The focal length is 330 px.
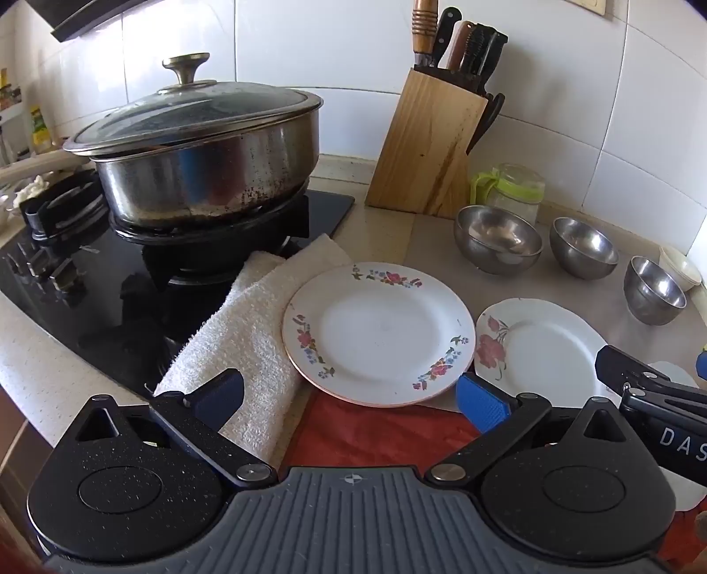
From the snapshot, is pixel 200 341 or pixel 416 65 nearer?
pixel 200 341

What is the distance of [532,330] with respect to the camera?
29.2 centimetres

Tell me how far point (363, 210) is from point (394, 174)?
0.234ft

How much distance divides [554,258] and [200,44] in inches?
28.71

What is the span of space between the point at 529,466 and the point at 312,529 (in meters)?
0.046

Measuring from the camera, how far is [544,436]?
80 millimetres

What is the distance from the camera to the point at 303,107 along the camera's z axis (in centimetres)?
24.9

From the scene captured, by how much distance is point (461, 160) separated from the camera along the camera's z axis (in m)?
0.409

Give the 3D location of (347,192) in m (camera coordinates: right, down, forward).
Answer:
(-0.012, -0.164, 0.512)

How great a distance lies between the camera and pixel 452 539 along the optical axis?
0.041 metres

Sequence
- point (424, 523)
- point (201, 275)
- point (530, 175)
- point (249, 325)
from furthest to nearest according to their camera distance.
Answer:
1. point (530, 175)
2. point (201, 275)
3. point (249, 325)
4. point (424, 523)

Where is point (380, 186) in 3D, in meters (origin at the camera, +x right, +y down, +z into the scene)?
(0.036, -0.157, 0.458)

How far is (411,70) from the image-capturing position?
1.126ft

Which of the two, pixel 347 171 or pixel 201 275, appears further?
pixel 347 171

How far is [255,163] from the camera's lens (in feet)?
0.804

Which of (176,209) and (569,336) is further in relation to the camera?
(569,336)

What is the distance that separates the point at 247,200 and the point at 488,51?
1.126ft

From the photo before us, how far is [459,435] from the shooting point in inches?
8.89

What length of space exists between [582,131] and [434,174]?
9.59 inches

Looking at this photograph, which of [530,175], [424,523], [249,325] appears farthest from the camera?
[530,175]

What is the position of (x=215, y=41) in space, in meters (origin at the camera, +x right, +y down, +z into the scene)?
(-0.259, -0.472, 0.437)

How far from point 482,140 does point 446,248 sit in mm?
197

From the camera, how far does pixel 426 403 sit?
0.246 meters
